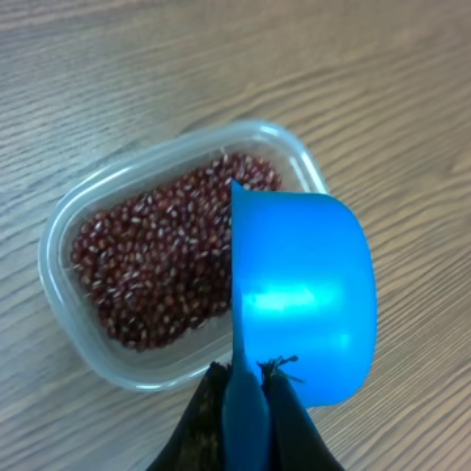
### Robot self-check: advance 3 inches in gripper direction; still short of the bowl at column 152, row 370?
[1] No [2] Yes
[2]

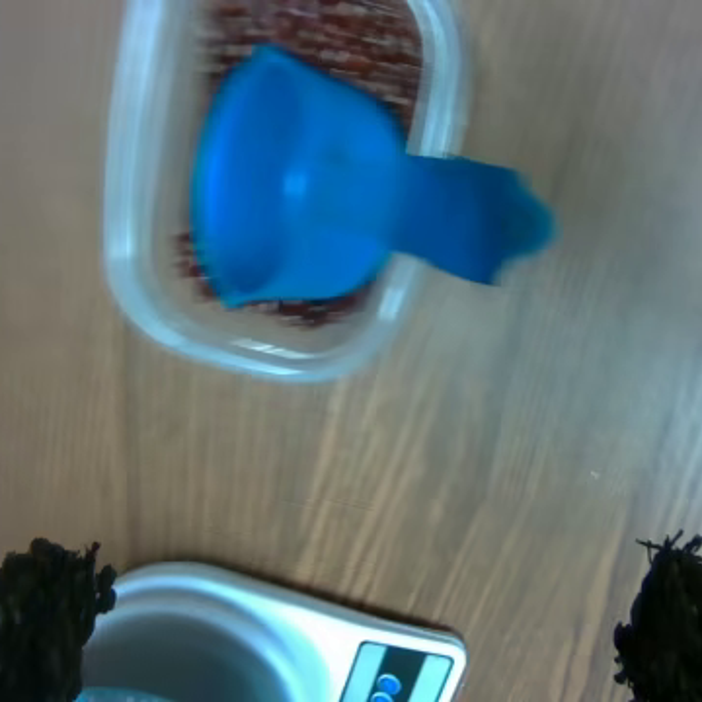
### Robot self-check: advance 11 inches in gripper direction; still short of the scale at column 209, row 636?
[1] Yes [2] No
[2]

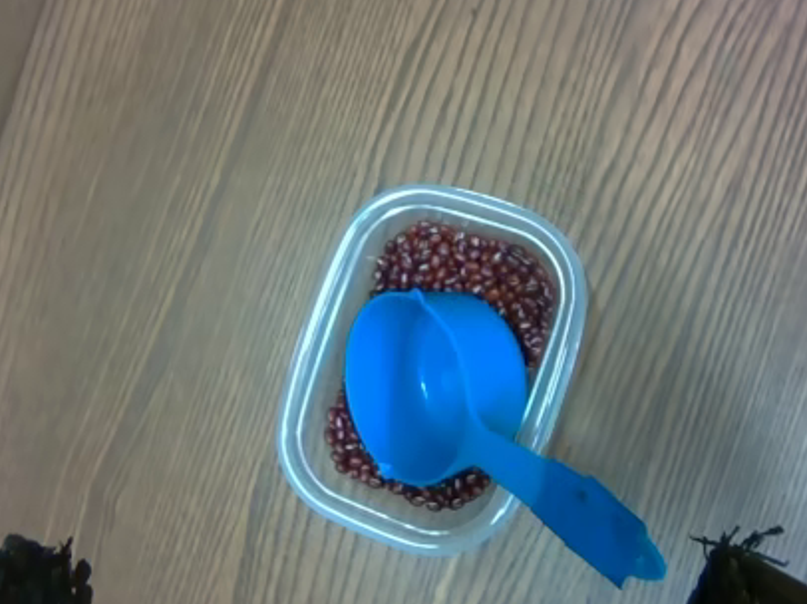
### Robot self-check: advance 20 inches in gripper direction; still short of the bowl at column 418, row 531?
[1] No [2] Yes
[1]

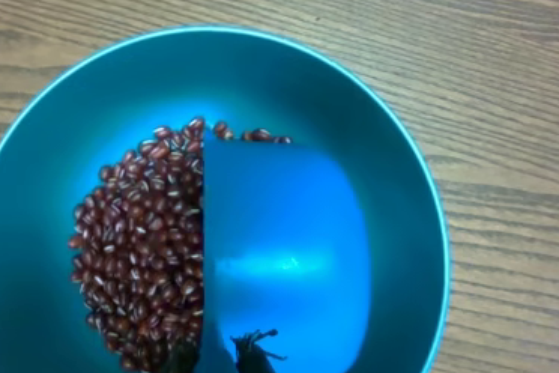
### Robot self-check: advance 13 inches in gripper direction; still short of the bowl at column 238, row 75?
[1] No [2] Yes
[1]

